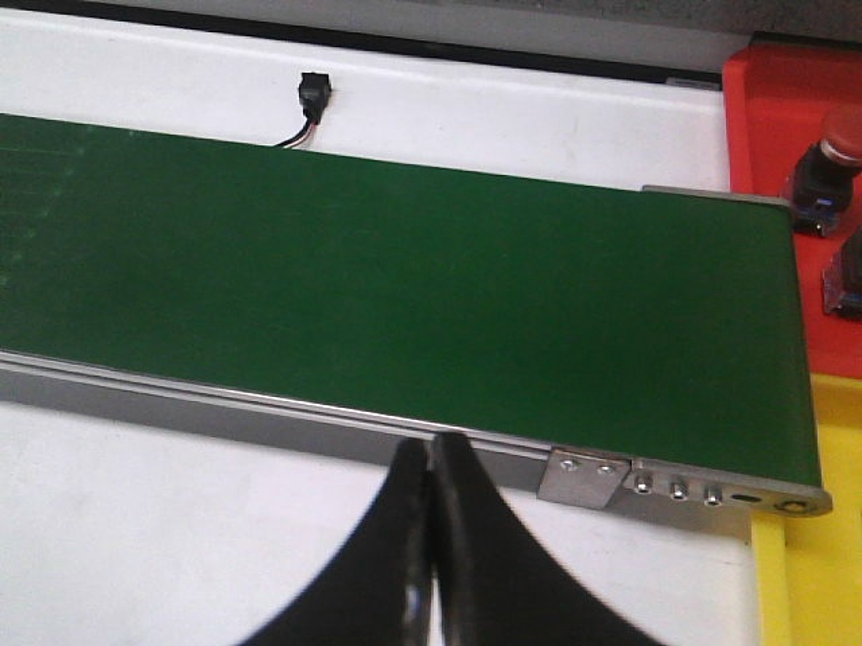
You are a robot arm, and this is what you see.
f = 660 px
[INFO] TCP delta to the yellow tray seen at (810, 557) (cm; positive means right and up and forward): 18.0, -15.2, 15.5
